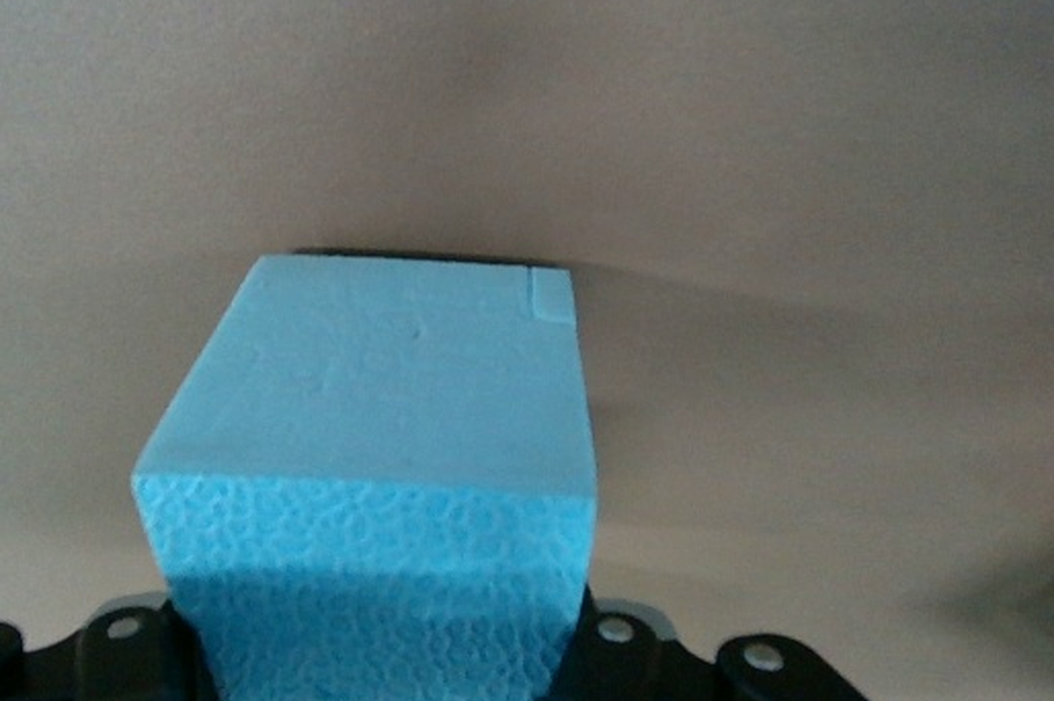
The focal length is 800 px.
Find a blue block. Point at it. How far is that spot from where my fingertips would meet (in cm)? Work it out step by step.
Where the fingertips would meet: at (399, 579), depth ≈ 16.4 cm
Blue block: at (363, 476), depth ≈ 9.8 cm
Ahead = object depth - fingertip depth = 9.8 - 16.4 = -6.6 cm
Right of the fingertips ≈ 0.0 cm
Down from the fingertips ≈ -3.8 cm
Straight-line distance = sqrt(ahead^2 + right^2 + down^2) = sqrt((-6.6)^2 + 0.0^2 + (-3.8)^2) = 7.6 cm
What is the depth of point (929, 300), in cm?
14.7
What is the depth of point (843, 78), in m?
0.128
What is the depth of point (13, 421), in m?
0.184
